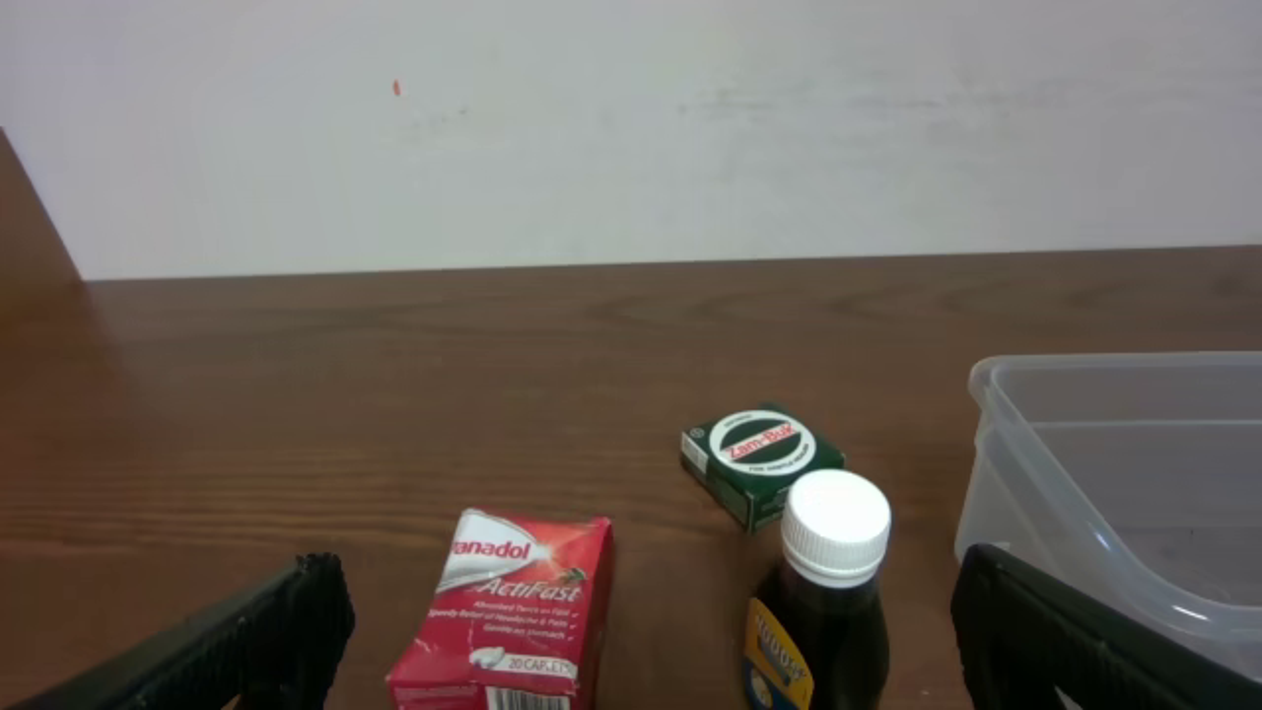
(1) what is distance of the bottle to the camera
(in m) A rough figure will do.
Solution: Around 0.20 m
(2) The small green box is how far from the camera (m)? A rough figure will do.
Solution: Around 0.34 m
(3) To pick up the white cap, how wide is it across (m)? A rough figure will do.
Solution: Around 0.03 m
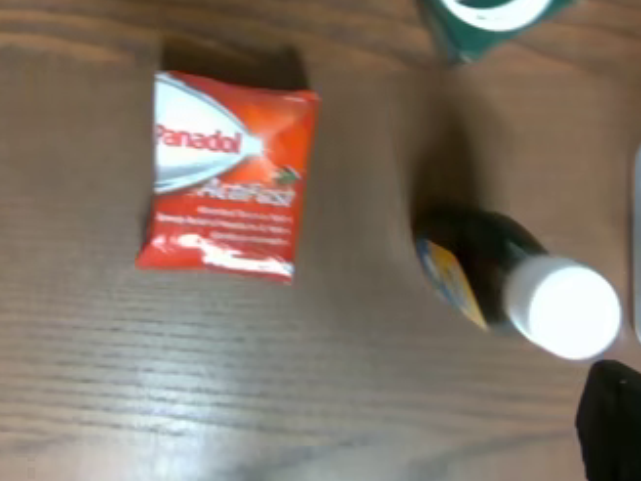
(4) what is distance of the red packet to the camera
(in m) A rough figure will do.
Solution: Around 0.27 m
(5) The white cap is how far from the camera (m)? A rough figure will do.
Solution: Around 0.21 m
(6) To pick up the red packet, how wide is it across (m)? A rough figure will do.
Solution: Around 0.06 m
